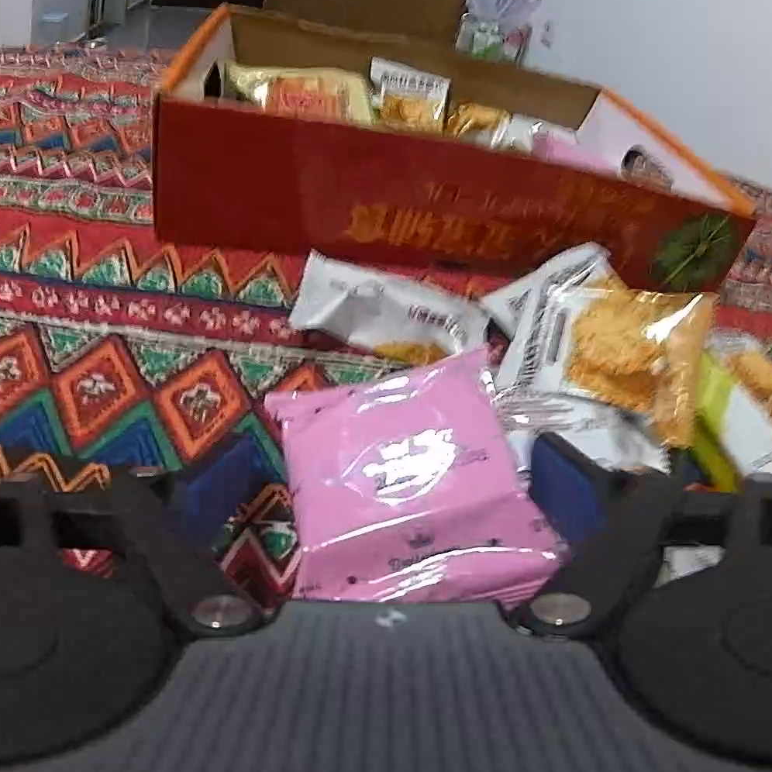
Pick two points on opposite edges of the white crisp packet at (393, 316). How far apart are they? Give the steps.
Physical size ≈ 7.6 cm
Edges: (300, 288), (483, 344)
Size in pixels = √((483 - 300)² + (344 - 288)²) = 191 px
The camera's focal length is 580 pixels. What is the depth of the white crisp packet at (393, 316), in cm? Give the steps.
Depth = focal length · physical size / size in pixels = 580 · 7.6 / 191 = 23.1 cm
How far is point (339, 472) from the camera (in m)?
0.142
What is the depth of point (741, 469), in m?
0.188
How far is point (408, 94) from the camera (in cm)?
42.0
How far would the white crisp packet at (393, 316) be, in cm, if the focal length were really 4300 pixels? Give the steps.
Depth = focal length · physical size / size in pixels = 4300 · 7.6 / 191 = 171.1 cm
